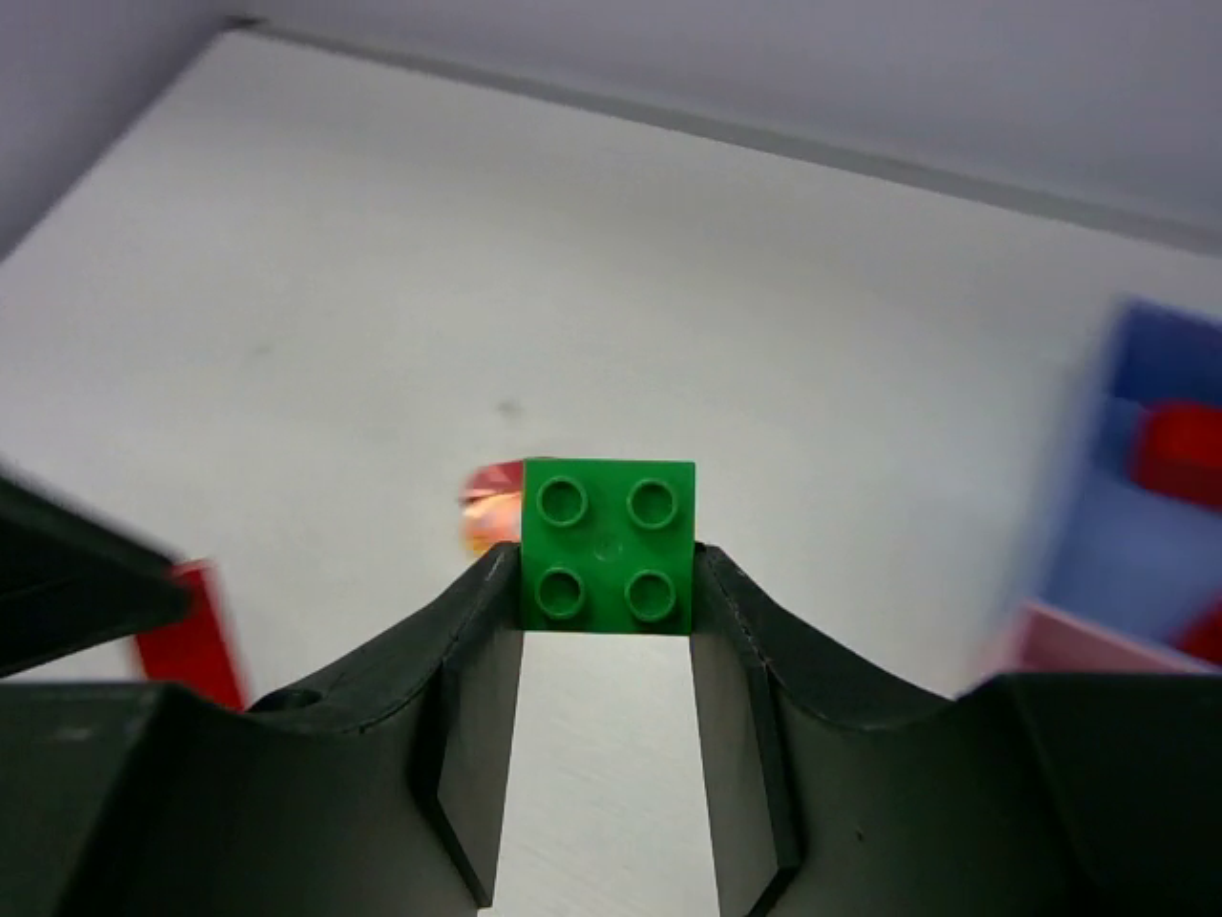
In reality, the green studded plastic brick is 31 mm wide.
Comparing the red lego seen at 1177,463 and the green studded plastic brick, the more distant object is the red lego.
